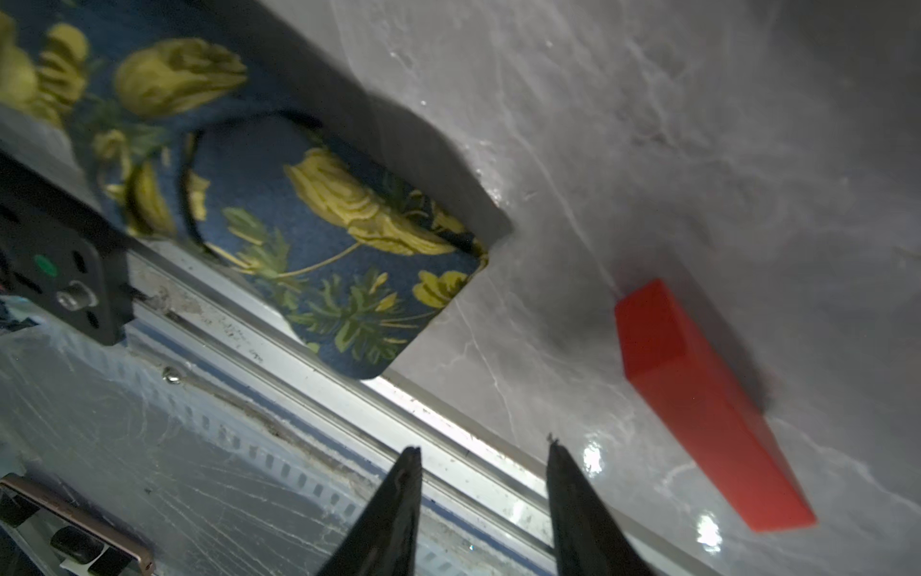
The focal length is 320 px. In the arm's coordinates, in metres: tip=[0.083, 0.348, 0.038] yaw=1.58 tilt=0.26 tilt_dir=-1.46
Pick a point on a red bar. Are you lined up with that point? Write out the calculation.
Red bar: pixel (698, 399)
Going straight down, the gripper lands at: (497, 378)
Gap right in the picture ≈ 0.051 m
Gap up in the picture ≈ 0.033 m, after correcting for the viewing angle (in raw pixels, the point is below the landing spot)
Picture right, in the arm's axes = (cos(yaw), sin(yaw)) = (cos(1.58), sin(1.58)) = (-0.009, 1.000)
Picture up, in the arm's axes = (-sin(yaw), cos(yaw)) = (-1.000, -0.009)
Move = gap right × picture right + gap up × picture up = 0.051 × (-0.009, 1.000) + 0.033 × (-1.000, -0.009) = (-0.033, 0.051) m
Target = tip + move = (0.083, 0.348) + (-0.033, 0.051) = (0.050, 0.399) m
Distance to move = √((-0.033)² + 0.051²) = 0.061 m
Lined up (within 0.02 m)? 0.061 ≥ 0.02, so no
